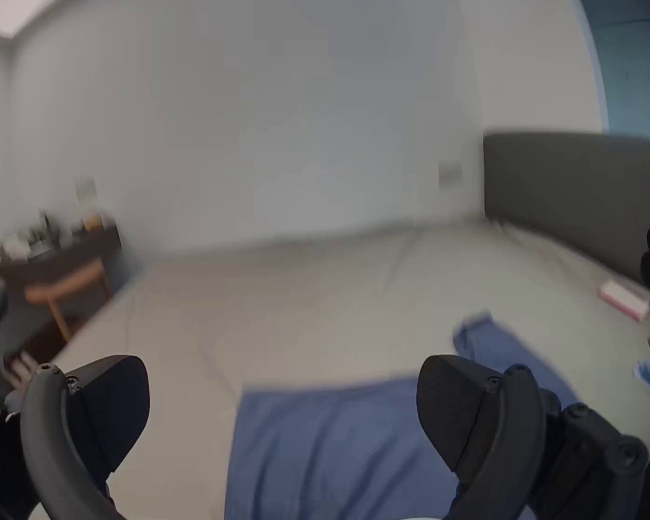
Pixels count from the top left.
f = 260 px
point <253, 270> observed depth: 43.3 inches
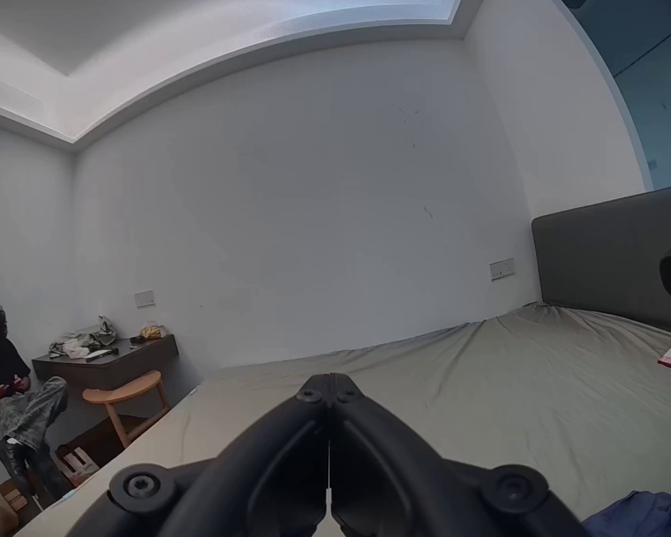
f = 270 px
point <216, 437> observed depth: 28.5 inches
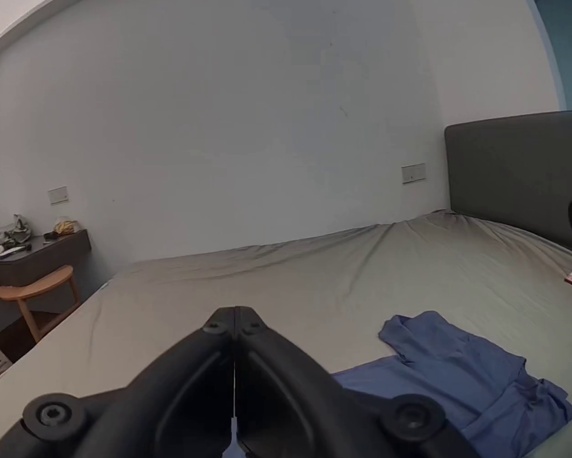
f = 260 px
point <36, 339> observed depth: 27.8 inches
